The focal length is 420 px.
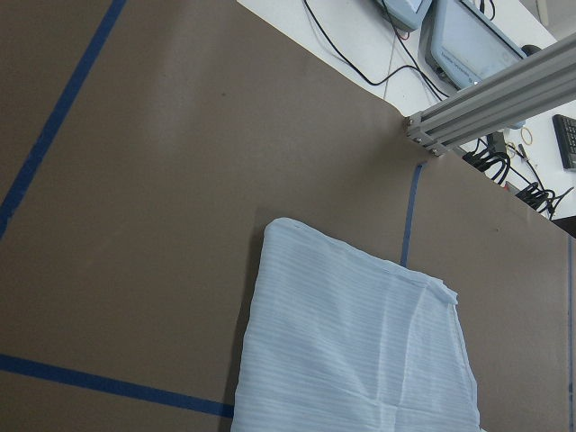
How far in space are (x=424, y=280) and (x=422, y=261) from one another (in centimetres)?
2.8

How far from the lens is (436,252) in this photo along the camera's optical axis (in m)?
0.554

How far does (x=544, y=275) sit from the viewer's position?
0.692m

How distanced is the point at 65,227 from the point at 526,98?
0.477 metres

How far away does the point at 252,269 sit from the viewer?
0.403 metres

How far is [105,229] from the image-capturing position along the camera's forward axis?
13.33 inches

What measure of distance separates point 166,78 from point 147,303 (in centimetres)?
20.9

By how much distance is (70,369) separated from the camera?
1.000 feet

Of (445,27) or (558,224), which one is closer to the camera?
(445,27)

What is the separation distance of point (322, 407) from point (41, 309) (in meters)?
0.260

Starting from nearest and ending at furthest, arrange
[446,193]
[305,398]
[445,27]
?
1. [305,398]
2. [446,193]
3. [445,27]

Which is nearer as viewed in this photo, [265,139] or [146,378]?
[146,378]

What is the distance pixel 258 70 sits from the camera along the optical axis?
457 millimetres

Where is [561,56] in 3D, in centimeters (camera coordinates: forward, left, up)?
(41.2, -27.0, 16.1)

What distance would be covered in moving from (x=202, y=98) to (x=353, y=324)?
283 millimetres

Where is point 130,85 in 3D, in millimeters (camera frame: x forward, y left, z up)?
(375, 142, 119)

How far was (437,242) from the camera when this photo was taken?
1.838 feet

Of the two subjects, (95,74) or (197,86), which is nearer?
(95,74)

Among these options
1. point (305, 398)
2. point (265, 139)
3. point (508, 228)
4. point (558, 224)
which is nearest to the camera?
point (305, 398)

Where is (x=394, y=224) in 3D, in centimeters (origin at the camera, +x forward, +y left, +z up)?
(52.2, -13.2, -0.8)

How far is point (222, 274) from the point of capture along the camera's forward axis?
0.385 metres

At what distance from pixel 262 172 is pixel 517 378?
0.475 metres

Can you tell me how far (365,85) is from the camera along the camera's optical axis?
27.77 inches
